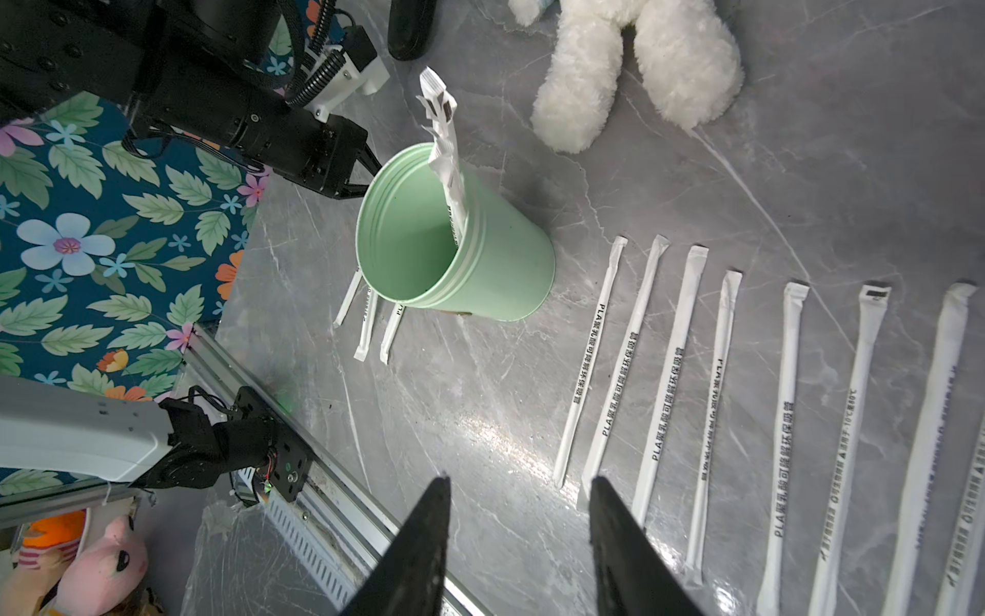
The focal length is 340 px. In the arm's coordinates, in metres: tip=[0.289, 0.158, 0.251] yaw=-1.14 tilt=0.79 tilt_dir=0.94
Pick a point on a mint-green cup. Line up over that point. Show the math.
Mint-green cup: pixel (490, 278)
Spot straight below the gripper: (629, 416)
Gap right in the image: about -0.077 m
Gap up in the image: about 0.097 m
Image right, in the arm's axes = (cos(yaw), sin(yaw)) = (cos(-1.14), sin(-1.14)) = (0.418, -0.909)
Image up, in the arm's axes = (-sin(yaw), cos(yaw)) = (0.909, 0.418)
Move = gap right * image right + gap up * image up = -0.077 * (0.418, -0.909) + 0.097 * (0.909, 0.418) = (0.056, 0.111) m
Goal = tip + move = (0.289, 0.158) + (0.056, 0.111) = (0.345, 0.269) m
Distance to move = sqrt(0.056^2 + 0.111^2) = 0.124 m
Lined up before the move (within 0.02 m)? 0.124 >= 0.02, so no
